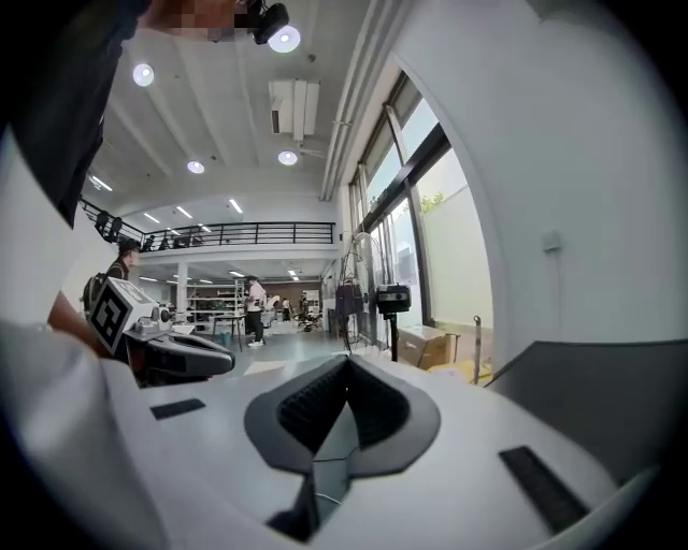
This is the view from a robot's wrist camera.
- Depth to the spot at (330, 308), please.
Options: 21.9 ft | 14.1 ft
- 14.1 ft
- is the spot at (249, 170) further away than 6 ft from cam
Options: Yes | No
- Yes
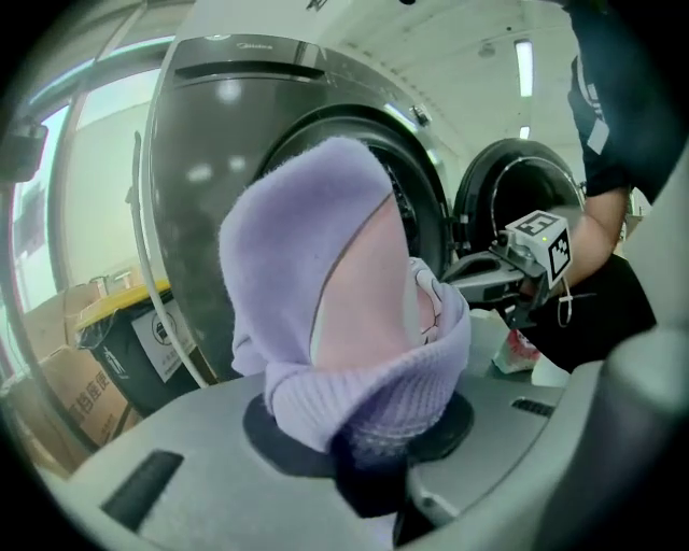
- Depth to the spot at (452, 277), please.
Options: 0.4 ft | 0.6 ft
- 0.6 ft
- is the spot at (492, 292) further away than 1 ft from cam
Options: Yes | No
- No
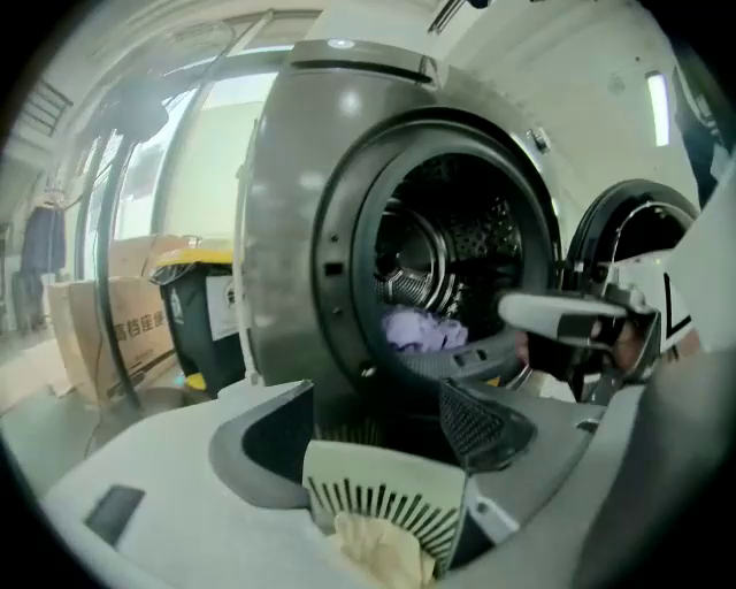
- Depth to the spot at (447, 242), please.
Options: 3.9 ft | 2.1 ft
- 2.1 ft
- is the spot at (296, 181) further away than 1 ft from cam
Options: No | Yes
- No
